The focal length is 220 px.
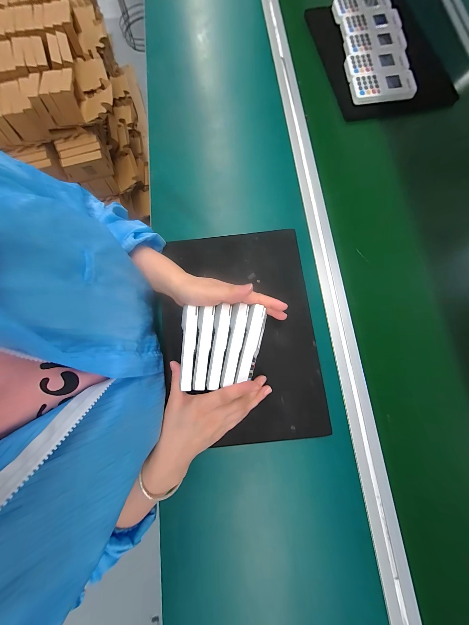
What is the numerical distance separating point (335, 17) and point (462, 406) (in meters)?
2.408

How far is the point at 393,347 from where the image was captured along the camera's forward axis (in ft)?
7.131

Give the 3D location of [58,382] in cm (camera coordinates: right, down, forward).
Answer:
(-15.5, 6.1, 19.4)

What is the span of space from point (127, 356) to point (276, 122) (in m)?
0.585

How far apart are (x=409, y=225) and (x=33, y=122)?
1.124 m

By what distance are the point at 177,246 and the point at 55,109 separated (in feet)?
2.233

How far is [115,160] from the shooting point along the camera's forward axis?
0.871 metres

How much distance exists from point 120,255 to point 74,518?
0.255 metres

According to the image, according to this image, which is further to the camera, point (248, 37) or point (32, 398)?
point (248, 37)

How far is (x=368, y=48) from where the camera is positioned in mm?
483

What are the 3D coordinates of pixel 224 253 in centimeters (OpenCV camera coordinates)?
(-1.9, -10.8, 40.1)

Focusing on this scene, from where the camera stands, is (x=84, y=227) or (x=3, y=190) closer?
(x=3, y=190)

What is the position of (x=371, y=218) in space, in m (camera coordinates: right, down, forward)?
(0.416, -0.287, 0.670)

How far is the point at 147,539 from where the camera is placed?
3.829ft

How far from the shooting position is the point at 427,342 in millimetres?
2050

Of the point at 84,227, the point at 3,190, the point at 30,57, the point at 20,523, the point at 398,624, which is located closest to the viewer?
the point at 20,523

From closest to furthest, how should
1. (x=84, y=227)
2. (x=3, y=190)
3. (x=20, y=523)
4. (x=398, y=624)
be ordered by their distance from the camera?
(x=20, y=523) → (x=3, y=190) → (x=84, y=227) → (x=398, y=624)

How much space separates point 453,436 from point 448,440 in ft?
0.230

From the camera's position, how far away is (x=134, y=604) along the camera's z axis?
0.950 meters

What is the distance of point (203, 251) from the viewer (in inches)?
15.75

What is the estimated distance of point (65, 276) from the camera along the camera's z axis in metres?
0.205

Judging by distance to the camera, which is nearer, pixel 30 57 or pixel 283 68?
pixel 283 68

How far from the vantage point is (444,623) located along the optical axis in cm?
70.6
